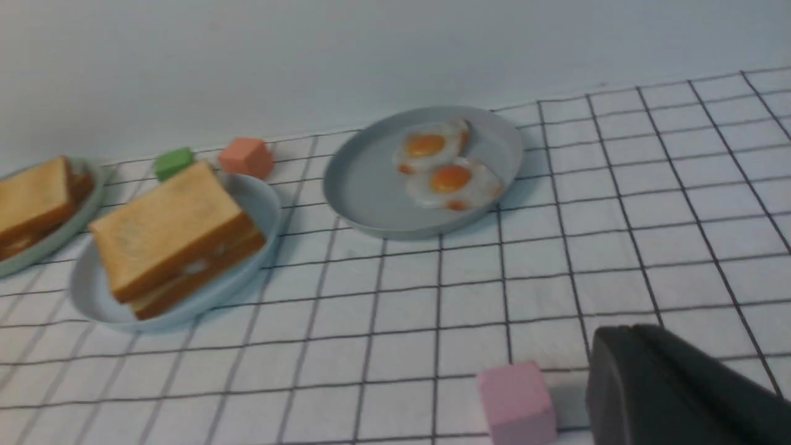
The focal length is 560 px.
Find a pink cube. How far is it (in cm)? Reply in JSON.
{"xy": [515, 394], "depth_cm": 30.0}
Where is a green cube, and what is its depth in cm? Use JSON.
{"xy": [174, 161], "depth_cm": 57.6}
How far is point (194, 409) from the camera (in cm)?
38.3
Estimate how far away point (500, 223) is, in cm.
45.9
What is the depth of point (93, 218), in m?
0.58
